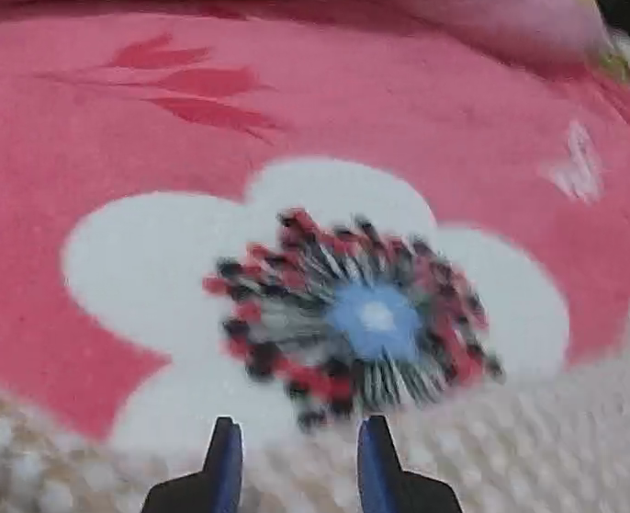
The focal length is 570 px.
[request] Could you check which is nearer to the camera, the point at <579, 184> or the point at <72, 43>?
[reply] The point at <72, 43>.
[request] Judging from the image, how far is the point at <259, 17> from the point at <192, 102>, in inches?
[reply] 6.8 inches.
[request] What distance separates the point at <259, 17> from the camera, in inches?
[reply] 18.0 inches.
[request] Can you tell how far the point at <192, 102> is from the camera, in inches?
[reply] 12.9 inches.
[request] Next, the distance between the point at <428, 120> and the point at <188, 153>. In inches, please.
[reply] 7.6 inches.
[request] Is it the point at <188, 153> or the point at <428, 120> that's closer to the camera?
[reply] The point at <188, 153>.
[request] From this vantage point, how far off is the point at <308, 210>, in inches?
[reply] 10.9 inches.
